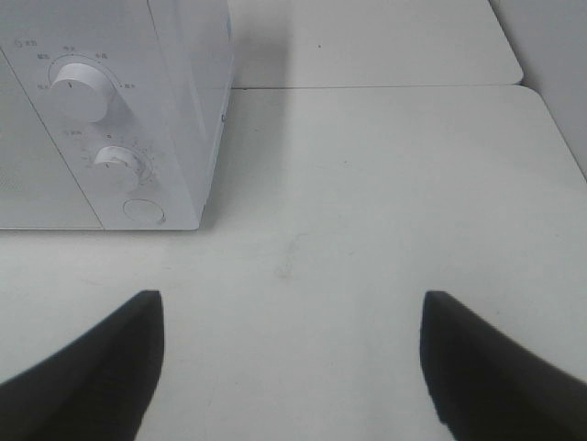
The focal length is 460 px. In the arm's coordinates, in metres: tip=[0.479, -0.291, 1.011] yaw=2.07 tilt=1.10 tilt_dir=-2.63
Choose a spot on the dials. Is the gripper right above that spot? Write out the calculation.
Dials: at (78, 87)
Spot straight below the gripper: below the picture
Error right in the picture ~ -0.136 m
Error up in the picture ~ 0.198 m
Picture right, in the arm's axes = (cos(yaw), sin(yaw)) = (cos(2.07), sin(2.07)) = (-0.479, 0.878)
Picture up, in the arm's axes = (-sin(yaw), cos(yaw)) = (-0.878, -0.479)
Move = error right * picture right + error up * picture up = -0.136 * (-0.479, 0.878) + 0.198 * (-0.878, -0.479) = (-0.109, -0.214) m
Target = tip + move = (0.479, -0.291) + (-0.109, -0.214) = (0.370, -0.505) m
Length of the move = sqrt((-0.109)**2 + (-0.214)**2) = 0.240 m
Lined up (within 0.02 m)? 0.240 >= 0.02, so no
